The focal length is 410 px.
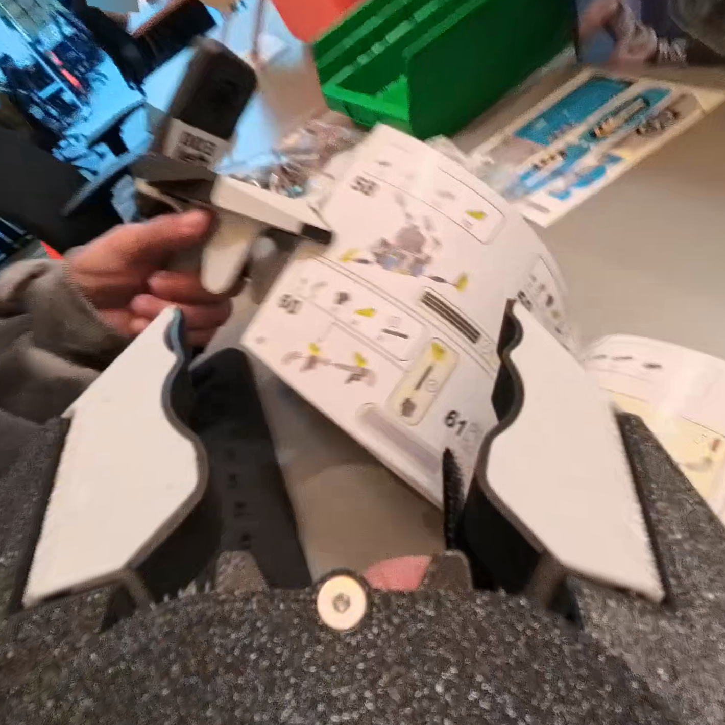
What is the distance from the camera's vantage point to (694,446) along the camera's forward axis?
20.4 cm

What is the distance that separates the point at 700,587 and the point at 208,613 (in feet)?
0.217

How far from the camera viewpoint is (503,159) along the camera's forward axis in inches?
14.74

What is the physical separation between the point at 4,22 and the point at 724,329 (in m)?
6.562

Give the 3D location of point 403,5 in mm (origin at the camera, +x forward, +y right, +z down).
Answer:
(487, 49, -447)

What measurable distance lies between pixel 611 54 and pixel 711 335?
314 mm

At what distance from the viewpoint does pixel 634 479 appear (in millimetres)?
75

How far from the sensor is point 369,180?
0.190m

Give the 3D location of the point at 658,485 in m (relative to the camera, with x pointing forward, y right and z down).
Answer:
(0.074, 0.050, 0.021)

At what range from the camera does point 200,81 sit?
0.245 m

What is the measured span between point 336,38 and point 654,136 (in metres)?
0.377

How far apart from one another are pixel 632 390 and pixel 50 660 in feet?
0.843

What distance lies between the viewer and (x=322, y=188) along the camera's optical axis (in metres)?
0.398

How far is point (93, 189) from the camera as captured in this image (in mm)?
827

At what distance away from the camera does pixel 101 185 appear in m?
0.828

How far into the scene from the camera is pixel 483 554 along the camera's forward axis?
0.255ft

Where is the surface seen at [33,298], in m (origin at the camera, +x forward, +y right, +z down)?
(0.255, -0.213, -0.043)
